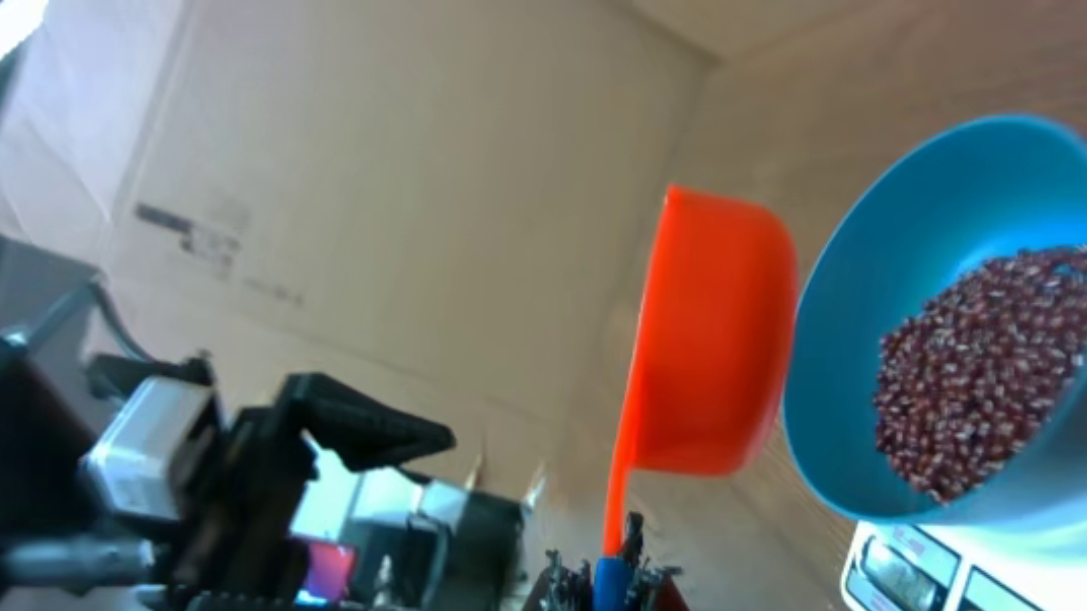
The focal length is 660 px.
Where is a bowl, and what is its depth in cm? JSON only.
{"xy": [1000, 189], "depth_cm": 29.0}
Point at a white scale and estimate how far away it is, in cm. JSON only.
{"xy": [1031, 609], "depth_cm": 26.6}
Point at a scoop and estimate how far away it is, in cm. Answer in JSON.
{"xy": [716, 325], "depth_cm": 13.4}
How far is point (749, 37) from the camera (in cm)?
82.1
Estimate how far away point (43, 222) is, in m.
0.811
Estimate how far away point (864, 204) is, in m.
0.322
